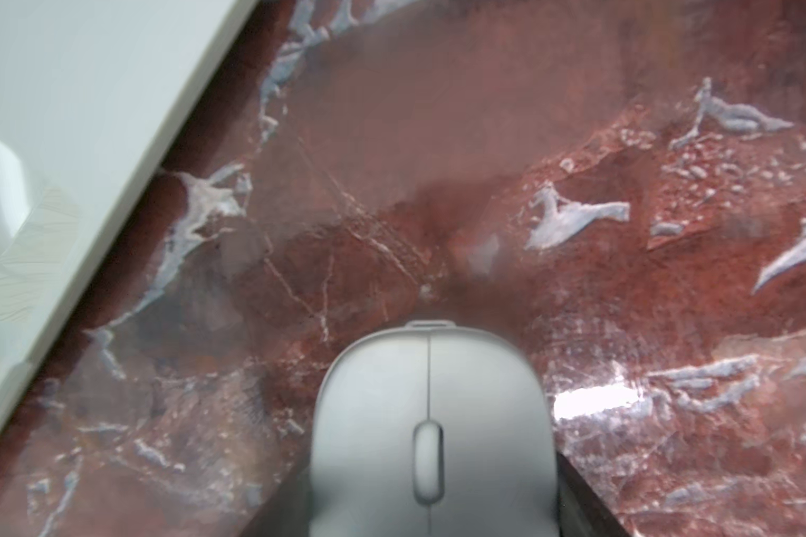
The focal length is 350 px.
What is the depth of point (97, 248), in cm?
8.5
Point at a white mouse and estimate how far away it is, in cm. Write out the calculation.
Position in the image: (433, 457)
Edge pixels: (311, 452), (554, 452)
Size in the image = 554 - 311 = 243 px
Real size ≈ 5.2 cm
Distance = focal length * real size / size in the image = 350 * 5.2 / 243 = 7.5 cm
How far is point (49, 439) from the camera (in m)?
0.101
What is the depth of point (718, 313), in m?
0.091
